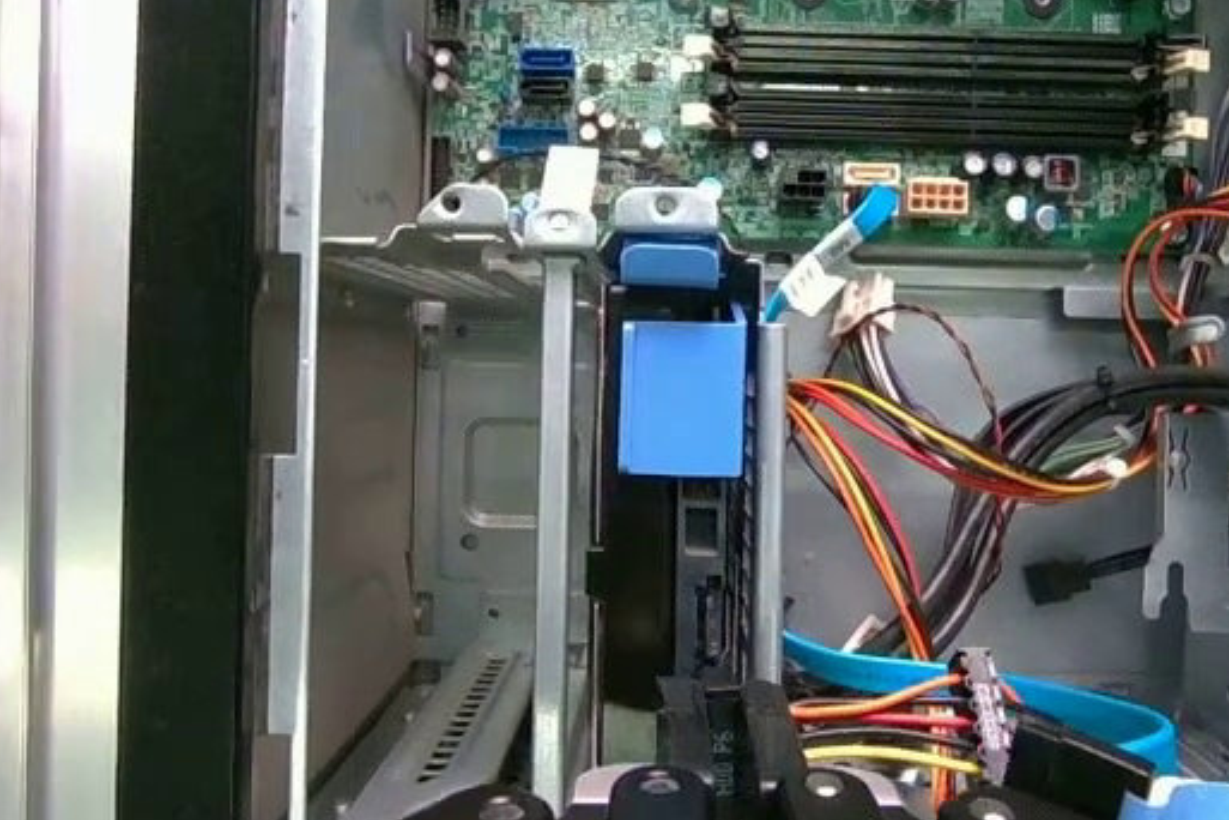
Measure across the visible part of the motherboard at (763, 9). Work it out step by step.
Actual span ≈ 24.0 cm
Endpoints: (432, 9), (1191, 9)
Apparent span = 1191 − 432 = 759 px
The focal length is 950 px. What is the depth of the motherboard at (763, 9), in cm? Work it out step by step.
Distance = focal length × actual span ÷ apparent span = 950 × 24.0 ÷ 759 = 30.0 cm
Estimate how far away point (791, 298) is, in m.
0.253
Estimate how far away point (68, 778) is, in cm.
31.8
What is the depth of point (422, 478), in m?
0.313
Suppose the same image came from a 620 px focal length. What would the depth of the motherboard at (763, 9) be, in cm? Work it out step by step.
Distance = focal length × actual span ÷ apparent span = 620 × 24.0 ÷ 759 = 19.6 cm
